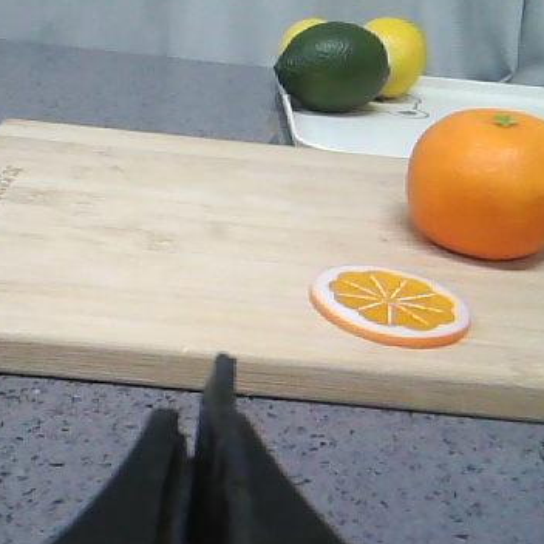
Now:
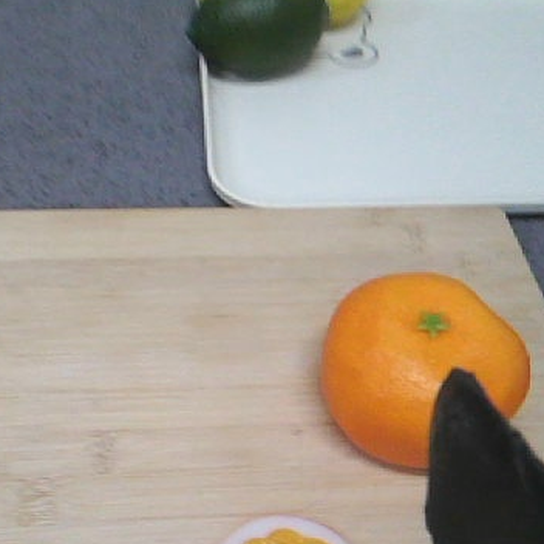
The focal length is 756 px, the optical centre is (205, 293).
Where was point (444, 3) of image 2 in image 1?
[479, 102]
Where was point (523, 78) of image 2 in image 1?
out of view
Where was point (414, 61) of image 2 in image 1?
hidden
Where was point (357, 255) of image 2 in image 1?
hidden
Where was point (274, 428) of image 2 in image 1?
[364, 236]
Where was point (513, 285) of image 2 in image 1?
out of view
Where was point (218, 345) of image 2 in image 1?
[312, 198]
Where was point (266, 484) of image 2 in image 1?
[361, 258]
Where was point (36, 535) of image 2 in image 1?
[164, 256]
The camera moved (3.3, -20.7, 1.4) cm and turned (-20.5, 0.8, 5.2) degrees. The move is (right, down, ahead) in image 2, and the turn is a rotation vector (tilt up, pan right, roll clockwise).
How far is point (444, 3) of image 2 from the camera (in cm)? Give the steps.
Match in image 1: (479, 102)
Lens distortion: small
With the camera's turn undone = (479, 102) rotated by (20.5, -0.8, -5.2) degrees = (481, -258)
Parallax in y = -258 − 3 = -261 px
Pixels from centre = -258 − 293 = -551 px
Depth = (focal length × move down − pixels from centre × move ahead) / parallax = (756 × (-20.7) − (-551) × 1.4) / (-261) = (-15649.2 − (-771.4)) / (-261) = -14877.8 / (-261) = 57.0 cm
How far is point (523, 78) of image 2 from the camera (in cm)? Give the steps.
Match in image 1: out of view, so can't triangulate
Estimated depth ≈ 50.3 cm
